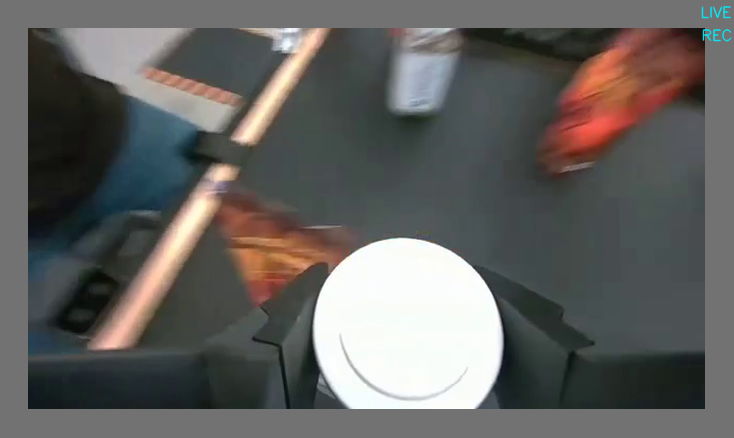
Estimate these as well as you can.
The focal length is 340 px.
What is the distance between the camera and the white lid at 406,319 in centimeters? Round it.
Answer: Roughly 8 cm.
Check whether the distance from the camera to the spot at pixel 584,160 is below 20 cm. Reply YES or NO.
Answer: NO.
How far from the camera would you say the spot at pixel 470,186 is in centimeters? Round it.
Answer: That's 32 cm.
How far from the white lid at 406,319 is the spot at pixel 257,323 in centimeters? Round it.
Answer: About 3 cm.
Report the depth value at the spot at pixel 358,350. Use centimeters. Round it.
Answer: Depth: 7 cm.
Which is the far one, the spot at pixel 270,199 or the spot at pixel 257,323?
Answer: I'd go with the spot at pixel 270,199.
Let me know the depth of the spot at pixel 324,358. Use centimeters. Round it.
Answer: Roughly 8 cm from the viewpoint.
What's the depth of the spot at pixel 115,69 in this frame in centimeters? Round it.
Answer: Around 153 cm.
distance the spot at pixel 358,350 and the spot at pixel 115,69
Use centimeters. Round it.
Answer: About 198 cm.
